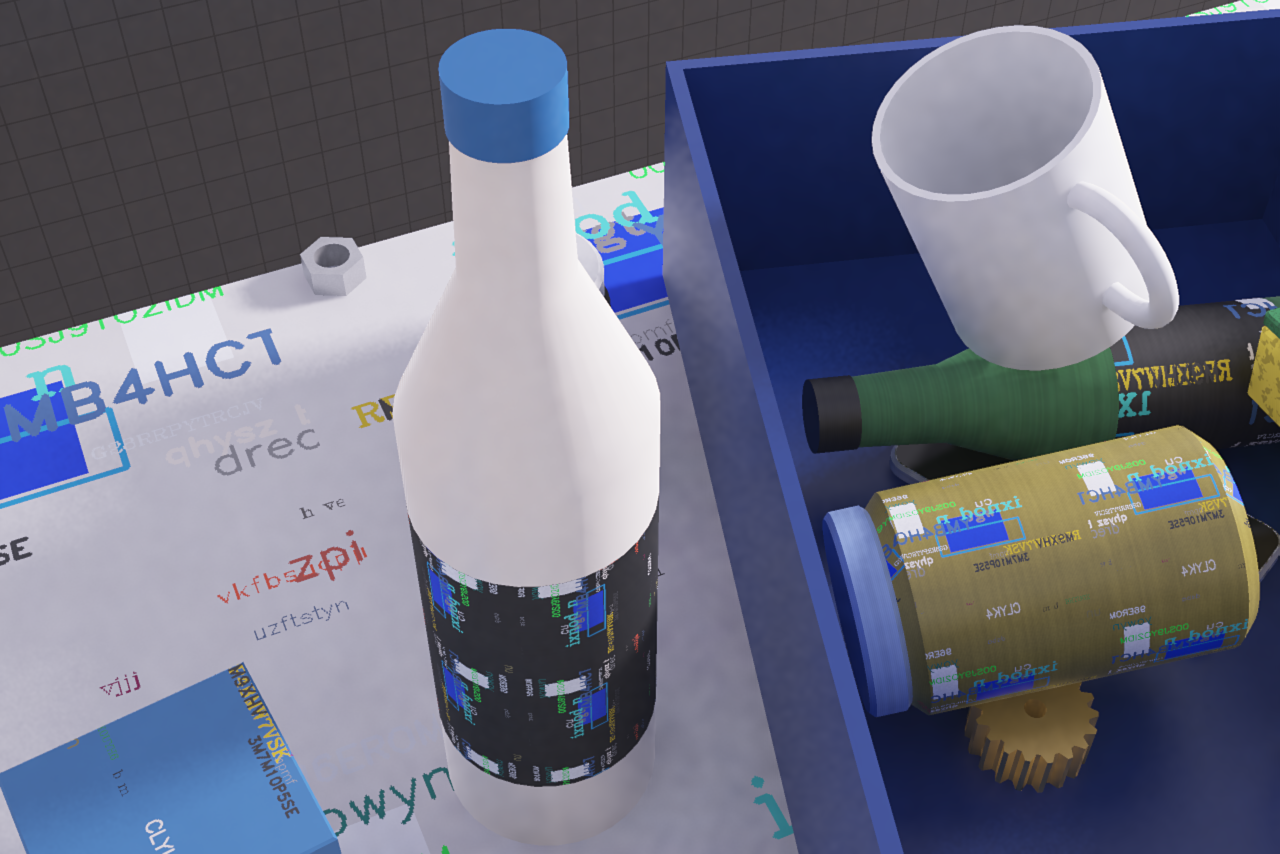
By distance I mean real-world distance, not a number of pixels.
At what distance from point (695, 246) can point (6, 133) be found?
1.398ft

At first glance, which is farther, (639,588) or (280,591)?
(280,591)

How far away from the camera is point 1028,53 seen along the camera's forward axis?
24.21 inches

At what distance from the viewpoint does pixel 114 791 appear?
45.4cm

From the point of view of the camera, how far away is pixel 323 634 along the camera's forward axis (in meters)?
0.65

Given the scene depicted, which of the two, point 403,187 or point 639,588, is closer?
point 639,588

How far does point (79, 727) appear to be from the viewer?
61.9cm

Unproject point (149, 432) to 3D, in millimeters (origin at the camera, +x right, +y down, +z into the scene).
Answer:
(-211, 2, 719)

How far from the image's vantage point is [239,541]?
67.8 centimetres

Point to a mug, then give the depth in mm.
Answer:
(1038,229), 583 mm

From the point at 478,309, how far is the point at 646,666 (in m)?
0.16

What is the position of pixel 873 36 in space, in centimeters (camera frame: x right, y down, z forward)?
(15.4, -25.7, 109.8)

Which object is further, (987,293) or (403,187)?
(403,187)

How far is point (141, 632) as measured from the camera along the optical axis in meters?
0.65

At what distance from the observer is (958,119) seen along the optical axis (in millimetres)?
643

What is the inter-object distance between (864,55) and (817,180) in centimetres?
6.7

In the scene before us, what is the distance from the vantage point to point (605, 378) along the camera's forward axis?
0.45 metres

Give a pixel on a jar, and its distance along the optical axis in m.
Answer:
(1042, 573), 0.548 m

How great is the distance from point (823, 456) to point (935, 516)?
0.484ft
